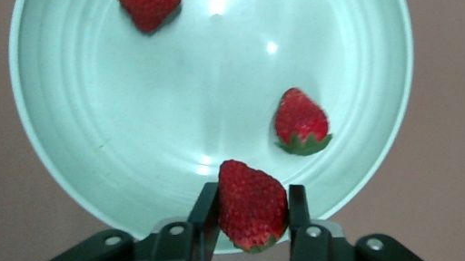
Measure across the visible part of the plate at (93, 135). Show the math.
True span ≈ 19.7 cm
Edge pixels: (9, 65), (410, 23)
Span in pixels = sqrt((410 - 9)^2 + (65 - 23)^2) = 403 px
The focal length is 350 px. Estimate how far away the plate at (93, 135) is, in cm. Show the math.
Distance = focal length * true span / span in pixels = 350 * 19.7 / 403 = 17.1 cm
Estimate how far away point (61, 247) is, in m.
0.191
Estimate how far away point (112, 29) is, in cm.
18.4
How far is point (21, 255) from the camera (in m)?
0.187
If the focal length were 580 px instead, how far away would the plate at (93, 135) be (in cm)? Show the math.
Distance = focal length * true span / span in pixels = 580 * 19.7 / 403 = 28.4 cm
